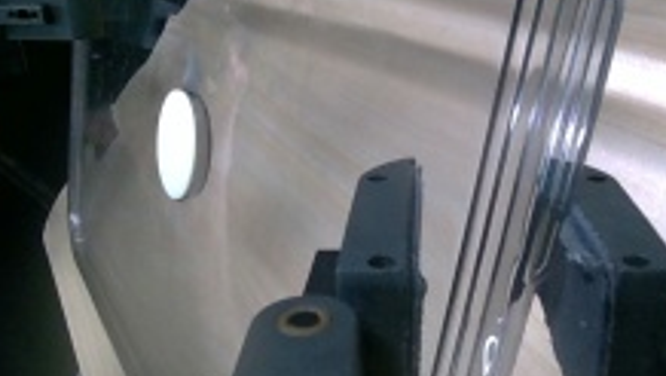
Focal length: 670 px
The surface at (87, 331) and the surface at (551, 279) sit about 26.4 cm from each other.
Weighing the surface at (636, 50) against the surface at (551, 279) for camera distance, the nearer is the surface at (551, 279).
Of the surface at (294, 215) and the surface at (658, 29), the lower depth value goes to the surface at (658, 29).
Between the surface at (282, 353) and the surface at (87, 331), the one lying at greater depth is the surface at (87, 331).
